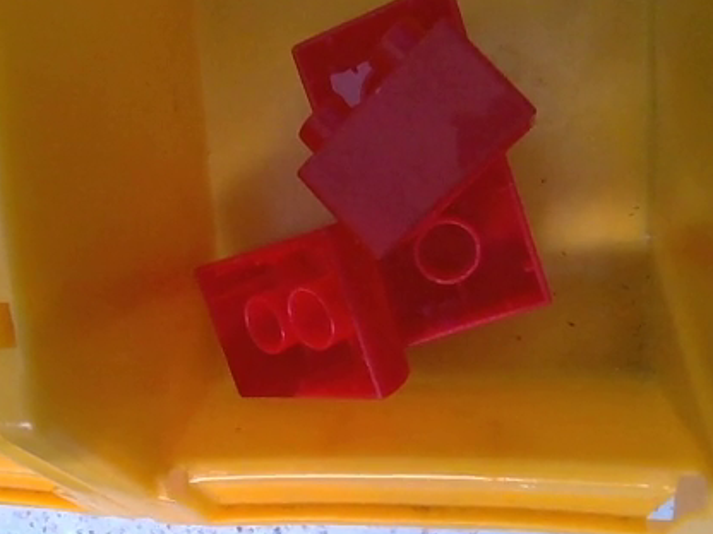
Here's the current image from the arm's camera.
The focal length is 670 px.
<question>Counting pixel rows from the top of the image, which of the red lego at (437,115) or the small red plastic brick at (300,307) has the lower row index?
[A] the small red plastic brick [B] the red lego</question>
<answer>B</answer>
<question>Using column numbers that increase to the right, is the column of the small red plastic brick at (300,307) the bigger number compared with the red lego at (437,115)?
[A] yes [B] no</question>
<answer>B</answer>
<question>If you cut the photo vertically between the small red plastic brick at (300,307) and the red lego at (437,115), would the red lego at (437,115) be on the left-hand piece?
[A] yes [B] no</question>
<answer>B</answer>
